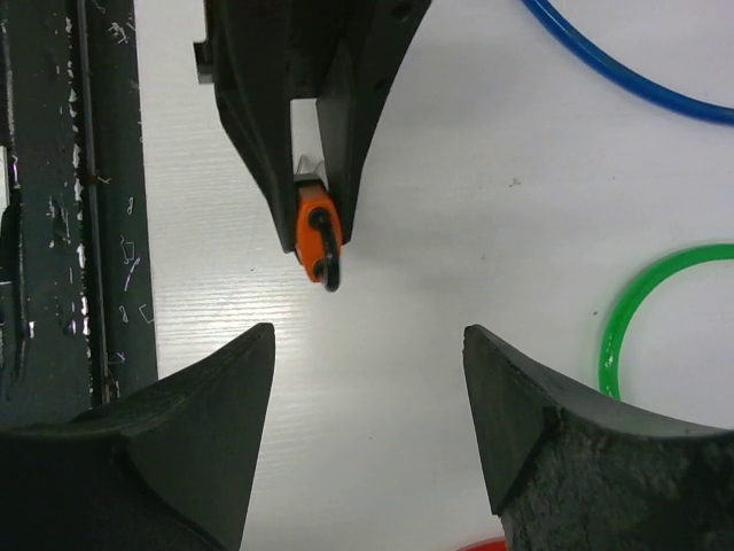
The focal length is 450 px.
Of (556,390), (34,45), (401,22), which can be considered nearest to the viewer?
(556,390)

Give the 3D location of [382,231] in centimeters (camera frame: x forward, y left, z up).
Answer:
(32.2, -0.8, 3.5)

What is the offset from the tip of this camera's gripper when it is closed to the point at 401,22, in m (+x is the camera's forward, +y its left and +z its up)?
(0.008, -0.012, 0.110)

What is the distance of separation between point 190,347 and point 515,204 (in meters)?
0.25

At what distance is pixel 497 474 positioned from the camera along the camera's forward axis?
11.2 centimetres

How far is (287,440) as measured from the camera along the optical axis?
0.32m

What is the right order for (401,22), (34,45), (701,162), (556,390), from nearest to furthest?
(556,390) → (401,22) → (34,45) → (701,162)

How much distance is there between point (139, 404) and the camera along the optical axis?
8.2 cm

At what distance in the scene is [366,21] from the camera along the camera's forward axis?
15.7 cm

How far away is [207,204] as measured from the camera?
31.6 cm

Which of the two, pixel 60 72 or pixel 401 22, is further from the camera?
pixel 60 72

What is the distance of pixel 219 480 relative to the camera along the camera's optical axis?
9.7 centimetres

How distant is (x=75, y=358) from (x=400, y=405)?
9.07 inches

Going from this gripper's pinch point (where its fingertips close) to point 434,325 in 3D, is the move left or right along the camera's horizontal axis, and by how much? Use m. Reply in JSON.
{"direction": "right", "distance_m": 0.046}

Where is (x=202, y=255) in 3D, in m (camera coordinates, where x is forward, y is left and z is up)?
(0.316, 0.119, 0.018)

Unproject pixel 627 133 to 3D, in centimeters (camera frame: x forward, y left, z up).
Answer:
(33.2, -19.2, 11.0)

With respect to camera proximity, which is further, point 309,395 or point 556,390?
point 309,395

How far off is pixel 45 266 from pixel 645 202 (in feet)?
1.43

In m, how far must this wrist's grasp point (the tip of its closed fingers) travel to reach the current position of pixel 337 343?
0.17

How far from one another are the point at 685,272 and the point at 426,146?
0.22 m

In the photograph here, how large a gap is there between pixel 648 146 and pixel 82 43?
0.42 meters

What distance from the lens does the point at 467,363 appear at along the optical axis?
14.7 centimetres

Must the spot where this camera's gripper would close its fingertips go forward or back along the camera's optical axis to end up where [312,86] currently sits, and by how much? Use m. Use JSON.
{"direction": "forward", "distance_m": 0.071}

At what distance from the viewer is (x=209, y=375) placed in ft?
0.32

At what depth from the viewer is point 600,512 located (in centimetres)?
6.4

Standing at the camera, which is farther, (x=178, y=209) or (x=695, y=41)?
(x=695, y=41)
